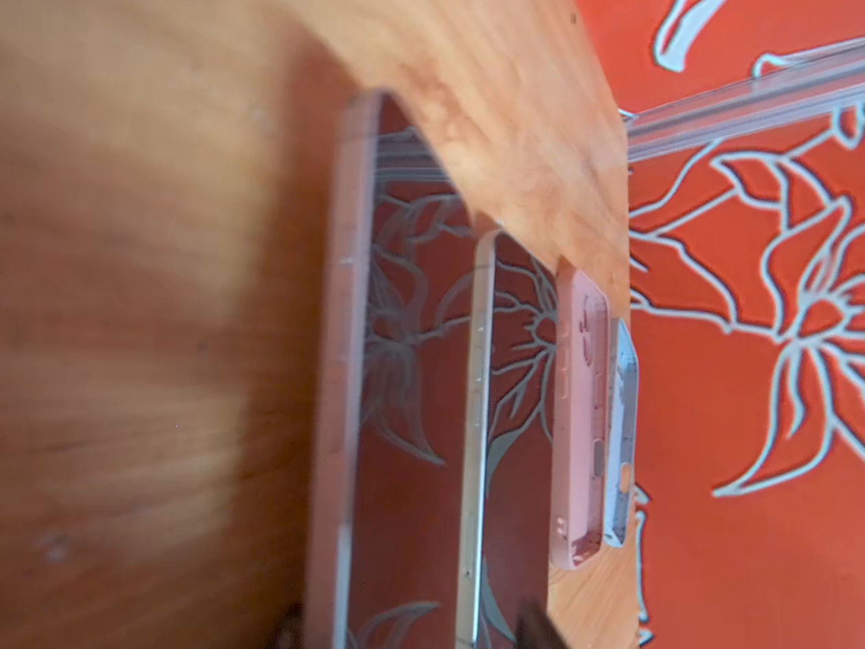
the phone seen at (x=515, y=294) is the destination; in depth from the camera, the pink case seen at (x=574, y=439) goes closer
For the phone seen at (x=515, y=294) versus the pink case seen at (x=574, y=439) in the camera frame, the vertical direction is up.
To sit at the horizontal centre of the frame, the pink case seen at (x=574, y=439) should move left.
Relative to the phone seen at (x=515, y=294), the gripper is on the left.
